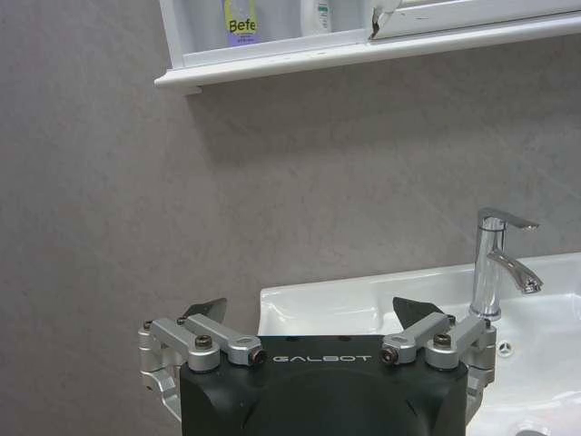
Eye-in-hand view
Input: Does the spot at pixel [257, 325] appear closer to the camera than the spot at pixel [512, 340] in this picture? Write 1 for yes and 0 for no.
Output: 0
Input: The spot at pixel [561, 271] — depth in inches? Round it. Reply in plain English.
Output: Roughly 25 inches from the viewpoint.
Input: The spot at pixel [561, 271] is how far from the spot at pixel [389, 255] in inches? Round it. Reply in plain English.
Output: It's about 12 inches.
Input: the depth at the spot at pixel [415, 93] in inches? Round it. Reply in plain English.
Output: Approximately 23 inches.
Input: i need the depth for the spot at pixel [29, 127]
I need it in inches. Round it. Reply in plain English.
Output: About 24 inches.
Input: How far is it from the spot at pixel [191, 91] over to the spot at pixel [512, 340] in inches? Round it. Reply in plain English.
Output: About 26 inches, straight-line.
Input: How far away does the spot at pixel [191, 91] sit from the point where this was shot in inches? Round it. Reply in plain English.
Output: It's roughly 23 inches from the lens.
Input: Find the depth of the spot at pixel [389, 255]. I need it in inches. Round it. Reply in plain English.
Output: 26 inches.
